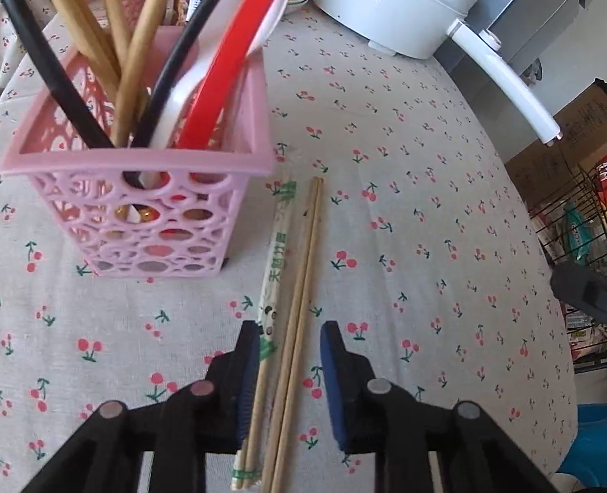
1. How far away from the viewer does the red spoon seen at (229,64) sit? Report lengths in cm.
8.2 centimetres
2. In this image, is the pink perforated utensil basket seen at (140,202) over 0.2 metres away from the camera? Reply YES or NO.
NO
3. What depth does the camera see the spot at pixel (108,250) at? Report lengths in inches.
4.3 inches
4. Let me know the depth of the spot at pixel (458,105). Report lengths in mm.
371 millimetres
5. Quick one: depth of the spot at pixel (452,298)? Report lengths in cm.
21.5 centimetres
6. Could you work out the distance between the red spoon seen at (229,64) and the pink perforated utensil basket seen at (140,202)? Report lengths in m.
0.052 metres
